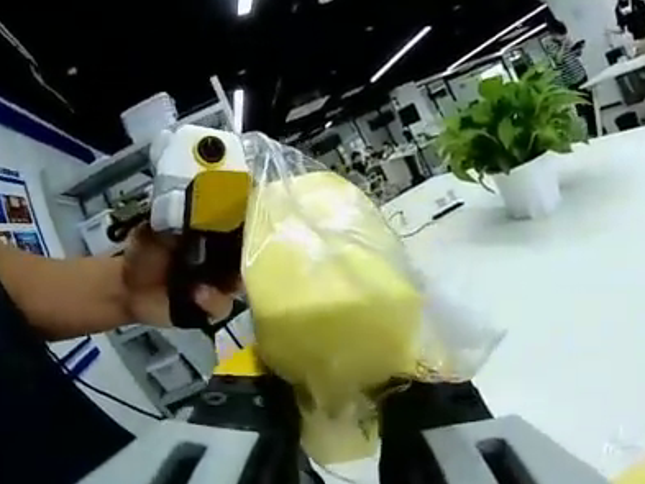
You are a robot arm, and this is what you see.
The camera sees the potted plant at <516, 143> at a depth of 60.3 cm.
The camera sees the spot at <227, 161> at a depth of 24.7 cm.
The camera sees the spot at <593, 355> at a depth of 27.6 cm.
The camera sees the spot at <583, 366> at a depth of 27.3 cm.
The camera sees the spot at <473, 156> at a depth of 69.0 cm.
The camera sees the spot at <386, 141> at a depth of 578.4 cm.
